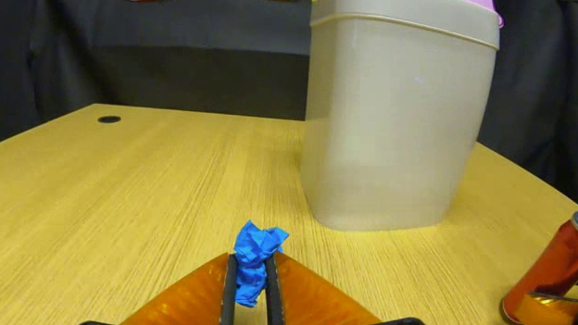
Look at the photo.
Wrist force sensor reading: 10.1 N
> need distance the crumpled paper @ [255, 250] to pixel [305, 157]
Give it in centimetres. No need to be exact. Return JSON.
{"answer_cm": 29}
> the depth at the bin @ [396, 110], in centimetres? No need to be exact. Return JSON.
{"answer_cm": 26}
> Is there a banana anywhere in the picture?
No
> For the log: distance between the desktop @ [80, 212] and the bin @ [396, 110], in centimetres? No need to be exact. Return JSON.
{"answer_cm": 35}
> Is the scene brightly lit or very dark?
Brightly lit
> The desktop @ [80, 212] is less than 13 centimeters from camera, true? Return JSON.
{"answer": false}
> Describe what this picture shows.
A gripper with orange fingers holds a crumpled blue piece of material over a light wooden table, with a large translucent white container behind it and a red can-like object at the right edge.
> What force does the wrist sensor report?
The wrist sensor reports a force of 10.1 N.
